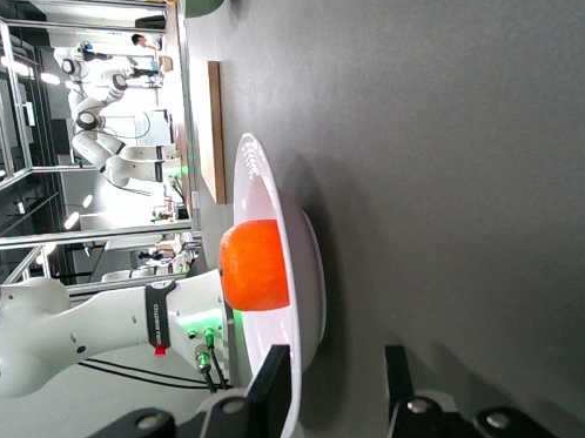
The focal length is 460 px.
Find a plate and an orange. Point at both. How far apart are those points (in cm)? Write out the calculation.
Plate: at (295, 325), depth ≈ 23.7 cm
Orange: at (253, 278), depth ≈ 29.8 cm
Gap in the image plane ≈ 3.9 cm
Depth gap = 29.8 - 23.7 = 6.1 cm
Straight-line distance = √(gap in the image plane² + depth gap²) = √(3.9² + 6.1²) = 7.2 cm
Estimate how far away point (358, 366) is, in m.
0.257
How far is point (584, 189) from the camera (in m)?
0.110
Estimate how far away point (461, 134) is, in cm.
15.3
